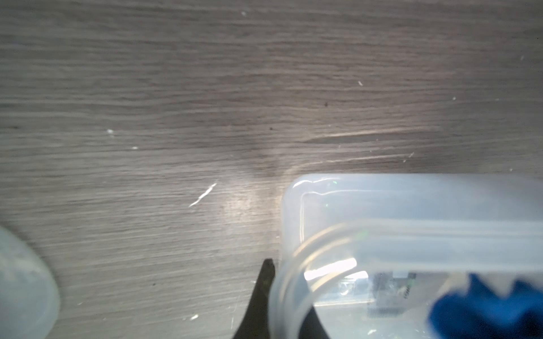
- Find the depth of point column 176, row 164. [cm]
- Somewhere near 10.8 cm.
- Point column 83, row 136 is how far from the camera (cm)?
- Close to 9.6 cm.
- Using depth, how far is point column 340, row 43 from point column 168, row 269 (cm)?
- That's roughly 17.4 cm.
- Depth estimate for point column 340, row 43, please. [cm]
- Depth: 9.6 cm.
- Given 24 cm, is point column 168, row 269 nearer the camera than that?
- Yes
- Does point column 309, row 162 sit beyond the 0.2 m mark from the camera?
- No
